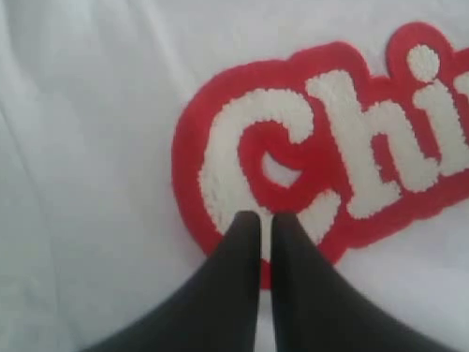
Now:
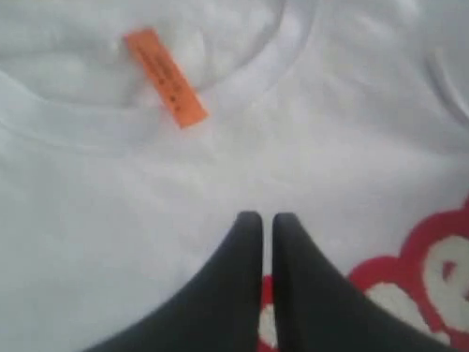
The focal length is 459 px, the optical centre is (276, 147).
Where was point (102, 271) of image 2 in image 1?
out of view
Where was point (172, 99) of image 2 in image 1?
out of view
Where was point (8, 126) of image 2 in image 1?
out of view
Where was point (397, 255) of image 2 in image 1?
out of view
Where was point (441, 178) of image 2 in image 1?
out of view
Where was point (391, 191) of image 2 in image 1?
out of view
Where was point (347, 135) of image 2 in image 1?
out of view
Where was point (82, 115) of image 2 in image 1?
out of view
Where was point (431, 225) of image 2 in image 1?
out of view
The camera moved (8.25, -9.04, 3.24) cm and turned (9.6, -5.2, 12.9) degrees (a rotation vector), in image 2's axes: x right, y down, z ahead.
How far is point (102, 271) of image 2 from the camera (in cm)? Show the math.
Same point in image 1: out of view, so can't triangulate
Depth ≈ 17.8 cm
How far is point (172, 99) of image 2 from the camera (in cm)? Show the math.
Same point in image 1: out of view, so can't triangulate
Depth ≈ 19.5 cm
